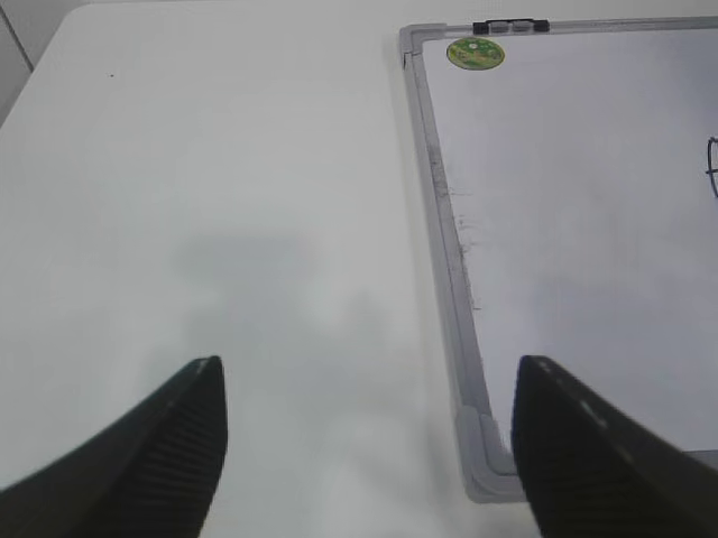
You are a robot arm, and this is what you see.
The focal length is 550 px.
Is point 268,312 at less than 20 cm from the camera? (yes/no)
no
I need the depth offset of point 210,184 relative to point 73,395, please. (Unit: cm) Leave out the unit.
10.8
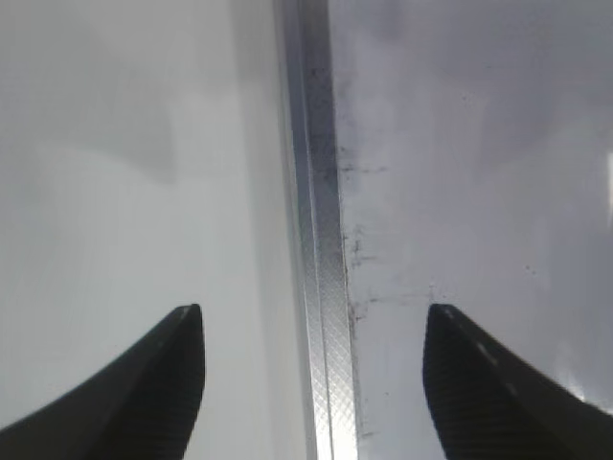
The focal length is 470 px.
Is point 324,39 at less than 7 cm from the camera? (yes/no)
no
